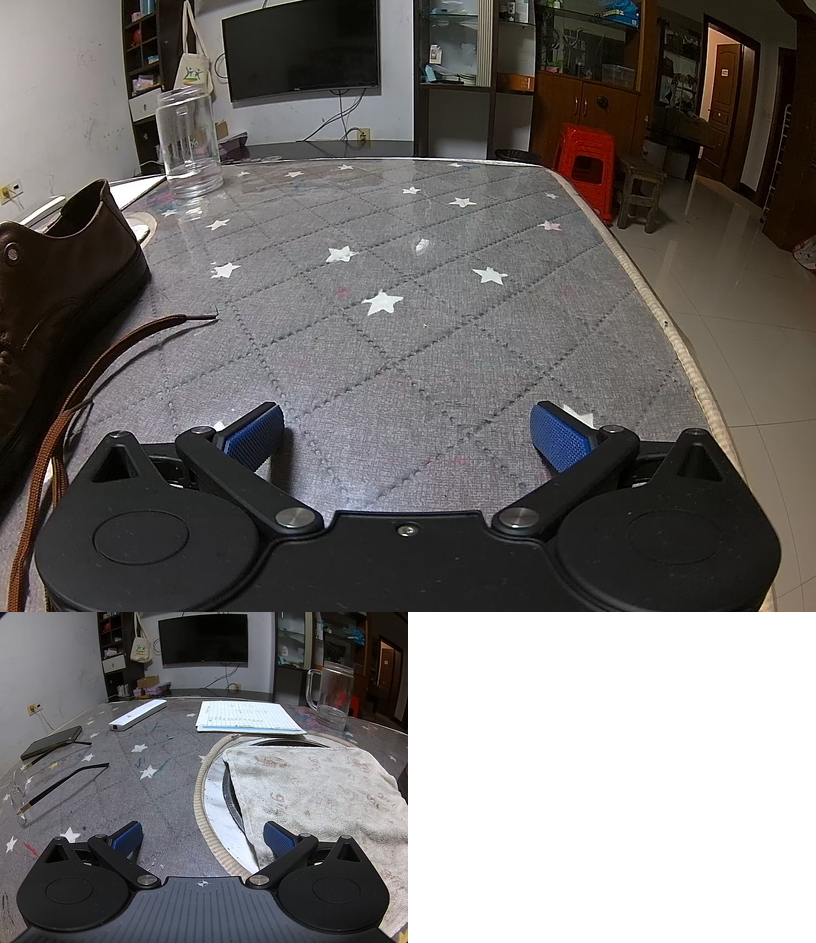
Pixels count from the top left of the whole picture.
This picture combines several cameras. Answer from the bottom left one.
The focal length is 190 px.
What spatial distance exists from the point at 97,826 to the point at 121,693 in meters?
2.321

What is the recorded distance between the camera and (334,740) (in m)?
0.275

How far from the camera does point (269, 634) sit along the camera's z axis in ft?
4.965

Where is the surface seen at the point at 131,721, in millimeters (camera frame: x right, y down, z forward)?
(-132, -109, 325)

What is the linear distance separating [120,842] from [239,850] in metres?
0.086

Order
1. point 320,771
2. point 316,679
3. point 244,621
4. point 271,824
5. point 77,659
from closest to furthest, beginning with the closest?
point 271,824
point 320,771
point 77,659
point 244,621
point 316,679

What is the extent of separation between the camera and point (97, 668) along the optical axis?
1.663 m

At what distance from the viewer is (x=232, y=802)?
0.581 ft

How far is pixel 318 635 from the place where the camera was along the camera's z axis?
125.4cm

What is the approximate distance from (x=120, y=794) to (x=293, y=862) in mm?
172

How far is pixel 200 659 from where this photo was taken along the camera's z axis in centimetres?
184.8

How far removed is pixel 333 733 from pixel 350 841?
30.7cm

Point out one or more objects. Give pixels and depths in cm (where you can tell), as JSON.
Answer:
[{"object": "clear glass mug", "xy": [331, 694]}, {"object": "round metal inset", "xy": [229, 794], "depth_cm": 18.6}, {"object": "stained white towel", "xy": [318, 790], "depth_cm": 18.0}, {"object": "shoe", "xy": [404, 782]}, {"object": "dark phone", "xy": [51, 742], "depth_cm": 29.7}]

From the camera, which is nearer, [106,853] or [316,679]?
[106,853]

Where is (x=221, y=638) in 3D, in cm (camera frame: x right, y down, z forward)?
(20.4, -154.0, 165.3)

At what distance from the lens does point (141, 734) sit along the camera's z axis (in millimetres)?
298

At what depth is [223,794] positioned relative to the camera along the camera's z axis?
18.5cm

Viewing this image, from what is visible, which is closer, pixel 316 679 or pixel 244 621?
pixel 244 621
